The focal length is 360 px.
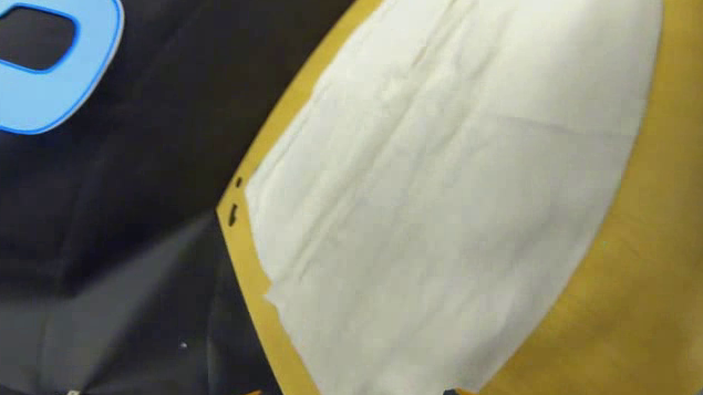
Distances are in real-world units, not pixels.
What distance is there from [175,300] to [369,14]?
2.373 feet

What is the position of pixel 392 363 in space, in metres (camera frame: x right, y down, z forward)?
(0.032, 0.147, 0.248)

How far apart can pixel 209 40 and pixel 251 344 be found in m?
0.678

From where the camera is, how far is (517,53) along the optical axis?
0.922 feet

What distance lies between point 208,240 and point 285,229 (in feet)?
1.144

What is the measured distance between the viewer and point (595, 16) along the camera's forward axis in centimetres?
22.4

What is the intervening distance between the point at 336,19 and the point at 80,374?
0.935m

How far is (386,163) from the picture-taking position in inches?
14.19

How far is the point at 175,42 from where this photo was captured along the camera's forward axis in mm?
483

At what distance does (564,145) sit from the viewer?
21.8 centimetres

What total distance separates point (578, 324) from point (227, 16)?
2.156 ft

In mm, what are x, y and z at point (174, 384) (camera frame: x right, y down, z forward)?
(-347, 395, 529)

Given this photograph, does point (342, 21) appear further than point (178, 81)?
Yes

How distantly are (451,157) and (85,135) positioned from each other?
55.4 centimetres

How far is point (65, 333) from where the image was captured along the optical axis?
46.1 cm

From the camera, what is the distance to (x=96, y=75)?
41.8 centimetres

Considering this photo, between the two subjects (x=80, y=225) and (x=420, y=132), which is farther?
(x=80, y=225)

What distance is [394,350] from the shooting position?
0.831 feet

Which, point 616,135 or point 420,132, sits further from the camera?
point 420,132

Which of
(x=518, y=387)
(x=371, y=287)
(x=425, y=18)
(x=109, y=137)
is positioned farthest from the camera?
(x=109, y=137)

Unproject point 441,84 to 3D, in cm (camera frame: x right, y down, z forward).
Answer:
(9.3, -13.7, 34.8)

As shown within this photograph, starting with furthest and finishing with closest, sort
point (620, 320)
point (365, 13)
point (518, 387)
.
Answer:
point (365, 13) > point (518, 387) > point (620, 320)

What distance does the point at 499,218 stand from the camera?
0.234 m
